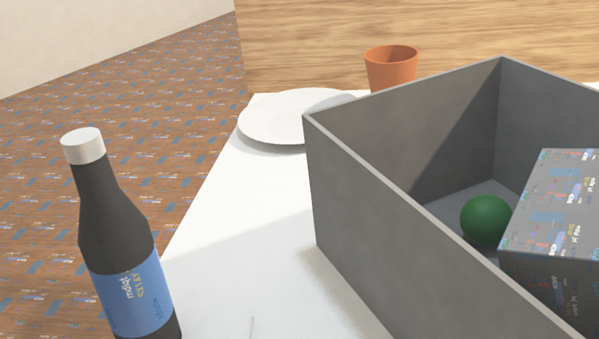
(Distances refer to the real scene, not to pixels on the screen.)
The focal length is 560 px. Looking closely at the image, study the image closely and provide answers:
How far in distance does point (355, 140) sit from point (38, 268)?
1.43 metres

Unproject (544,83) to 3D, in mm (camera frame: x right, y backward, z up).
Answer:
(262, -599, 92)

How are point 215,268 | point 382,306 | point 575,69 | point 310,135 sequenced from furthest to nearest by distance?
point 575,69 > point 215,268 > point 310,135 > point 382,306

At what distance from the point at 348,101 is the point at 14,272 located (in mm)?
1486

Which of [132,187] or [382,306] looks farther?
[132,187]

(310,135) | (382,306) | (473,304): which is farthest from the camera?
(310,135)

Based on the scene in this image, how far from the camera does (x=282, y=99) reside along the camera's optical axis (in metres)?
0.99

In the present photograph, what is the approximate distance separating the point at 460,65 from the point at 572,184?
610 mm

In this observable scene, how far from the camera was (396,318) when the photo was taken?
1.655 feet

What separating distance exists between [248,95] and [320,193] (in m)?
2.14

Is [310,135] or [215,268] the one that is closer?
[310,135]

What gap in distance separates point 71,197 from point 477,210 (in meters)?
1.77

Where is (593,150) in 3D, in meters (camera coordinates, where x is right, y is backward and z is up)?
(0.225, -0.428, 0.014)

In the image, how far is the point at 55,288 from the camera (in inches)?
63.37

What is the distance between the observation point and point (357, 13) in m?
0.96

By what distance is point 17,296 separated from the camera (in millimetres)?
1598

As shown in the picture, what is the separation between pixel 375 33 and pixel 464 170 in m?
0.36

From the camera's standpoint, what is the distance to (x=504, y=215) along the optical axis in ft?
1.93

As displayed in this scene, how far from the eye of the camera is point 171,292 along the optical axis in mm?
614

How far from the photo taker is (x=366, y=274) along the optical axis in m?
0.54

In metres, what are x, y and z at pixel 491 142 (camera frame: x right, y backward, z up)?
(0.241, -0.700, 0.034)

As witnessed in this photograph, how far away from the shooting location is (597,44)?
91.8 centimetres

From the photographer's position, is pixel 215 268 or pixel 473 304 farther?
pixel 215 268
